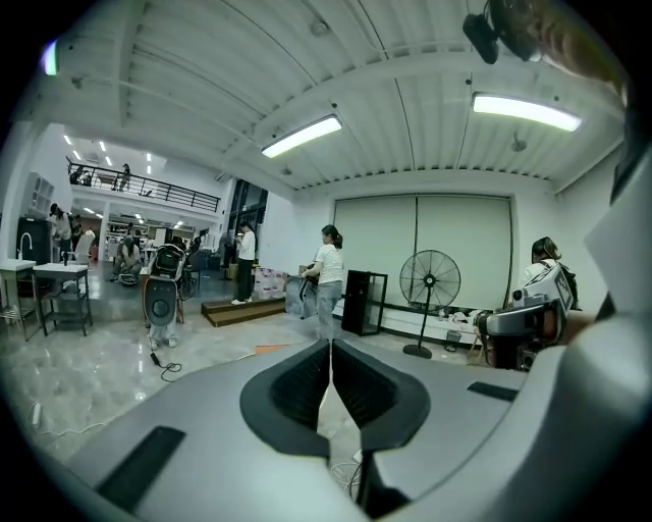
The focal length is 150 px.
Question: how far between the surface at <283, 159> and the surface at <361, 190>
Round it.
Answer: 1.6 meters

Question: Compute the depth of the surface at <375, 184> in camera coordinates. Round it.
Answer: 2.7 meters

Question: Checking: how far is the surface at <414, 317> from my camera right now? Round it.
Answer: 2.4 meters

